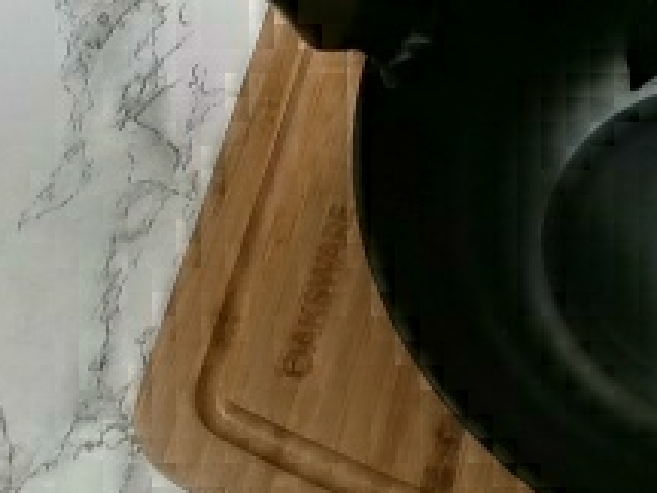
39 centimetres — is the spot at (637, 187) closer than that to the camera? Reply YES or NO.
YES
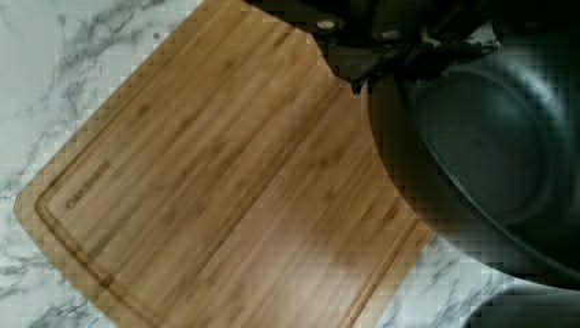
16 centimetres — is the spot at (352, 140) closer than that to the camera? Reply YES or NO.
NO
